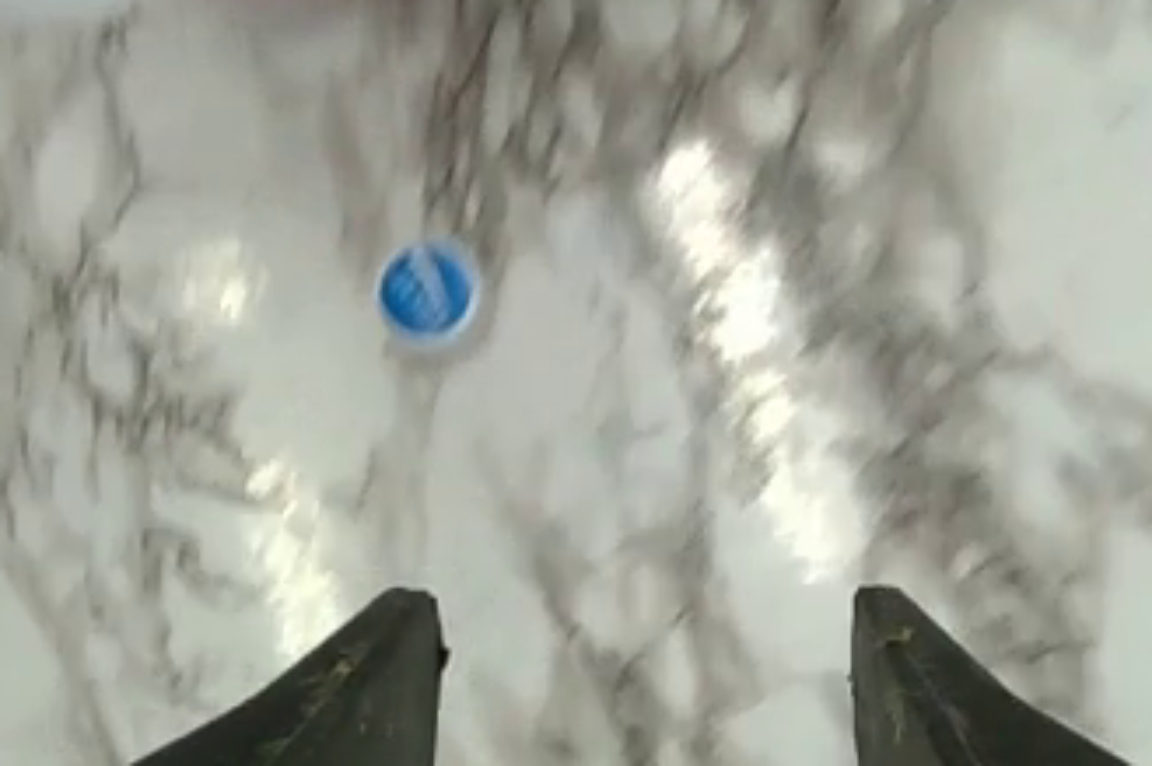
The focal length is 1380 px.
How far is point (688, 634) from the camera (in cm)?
35.3
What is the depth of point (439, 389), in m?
0.367
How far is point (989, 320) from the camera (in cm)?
35.9
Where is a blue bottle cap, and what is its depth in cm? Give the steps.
Pixel: (428, 299)
Endpoints: (430, 243), (430, 348)
Apparent span = 348 - 243 = 105 px
Physical span ≈ 2.8 cm
Distance = focal length · physical span / apparent span = 1380 · 2.8 / 105 = 36.8 cm
